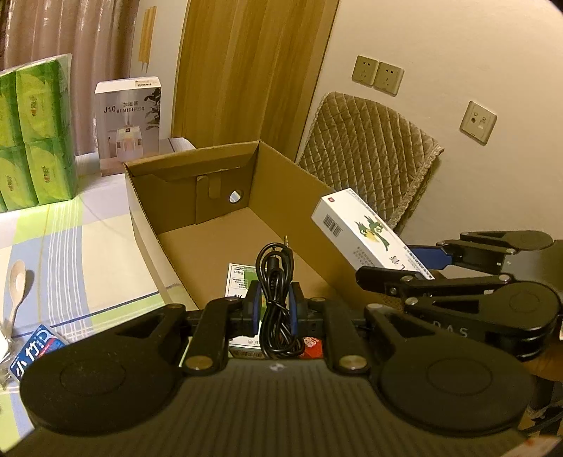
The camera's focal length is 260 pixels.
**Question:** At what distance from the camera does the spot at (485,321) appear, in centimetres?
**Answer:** About 8.1 centimetres.

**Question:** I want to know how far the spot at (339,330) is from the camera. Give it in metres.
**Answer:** Somewhere near 0.078 metres.

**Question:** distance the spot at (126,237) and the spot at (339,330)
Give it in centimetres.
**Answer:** 37.1 centimetres

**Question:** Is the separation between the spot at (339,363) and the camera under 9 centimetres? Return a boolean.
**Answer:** true

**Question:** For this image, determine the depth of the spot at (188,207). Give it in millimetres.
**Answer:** 379 millimetres, roughly.

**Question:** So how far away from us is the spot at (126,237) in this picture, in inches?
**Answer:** Depth: 13.9 inches.

